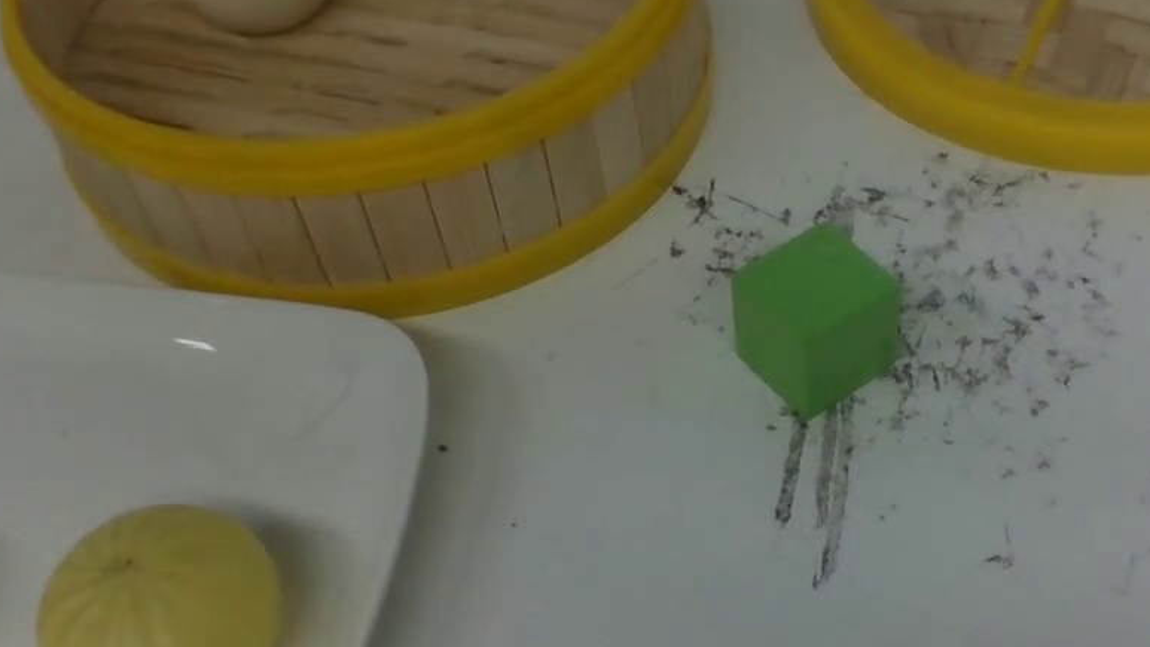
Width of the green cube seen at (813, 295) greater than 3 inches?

no

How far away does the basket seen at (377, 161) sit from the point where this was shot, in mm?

368 millimeters

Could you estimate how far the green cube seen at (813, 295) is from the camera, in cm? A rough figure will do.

37 centimeters

